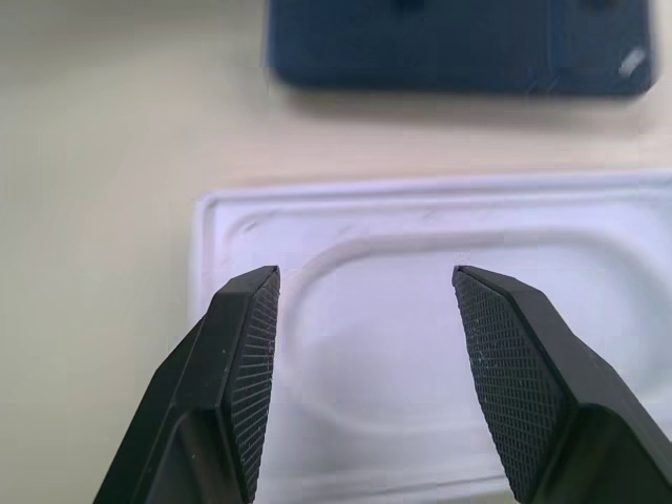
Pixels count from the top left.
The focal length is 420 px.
Which is nearer in depth, point (254,489) or point (639,205)?
A: point (254,489)
B: point (639,205)
A: point (254,489)
depth of point (358,339)
A: 22.8 centimetres
B: 13.2 centimetres
C: 39.1 centimetres
B: 13.2 centimetres
Which one is less deep in the scene, point (380,234) or point (487,319)?
A: point (487,319)
B: point (380,234)
A: point (487,319)
How far is point (299,342) from where the picture was taken?
A: 24.7 centimetres
B: 46.3 centimetres
C: 13.2 centimetres
D: 7.0 centimetres
C: 13.2 centimetres
